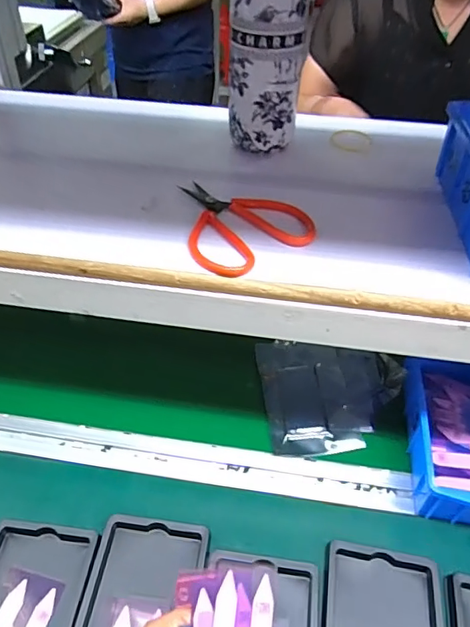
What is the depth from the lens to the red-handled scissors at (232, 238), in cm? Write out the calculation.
Edge pixels: (179, 189), (312, 219)
Real size across the line of sight ~ 11.1 cm
Apparent size = sqrt((312 - 179)**2 + (219 - 189)**2) = 136 px
Focal length ~ 490 px
Distance = focal length * real size / apparent size = 490 * 11.1 / 136 = 40.0 cm
